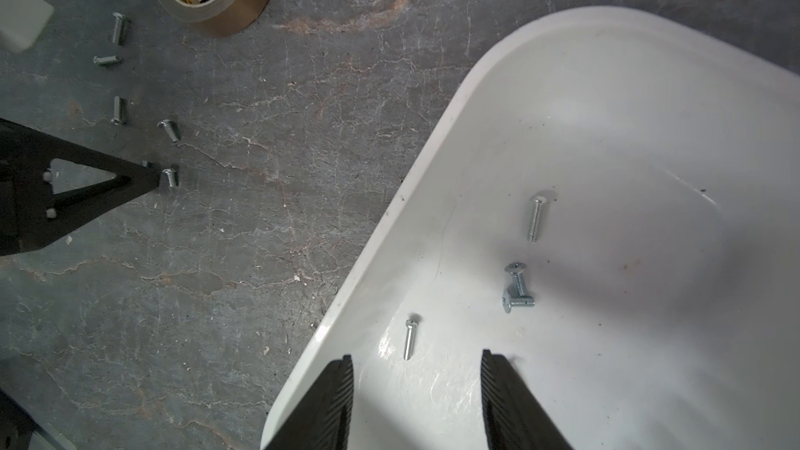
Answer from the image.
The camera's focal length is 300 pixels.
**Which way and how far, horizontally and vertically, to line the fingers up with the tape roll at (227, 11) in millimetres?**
135 to the left, 113 up

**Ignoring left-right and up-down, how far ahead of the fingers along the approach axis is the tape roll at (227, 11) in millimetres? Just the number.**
180

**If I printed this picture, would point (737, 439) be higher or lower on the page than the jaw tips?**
lower

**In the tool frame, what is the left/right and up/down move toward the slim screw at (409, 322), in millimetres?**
5 to the left, 46 down

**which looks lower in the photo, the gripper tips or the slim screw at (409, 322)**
the gripper tips

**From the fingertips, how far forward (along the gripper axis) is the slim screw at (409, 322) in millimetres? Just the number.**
69

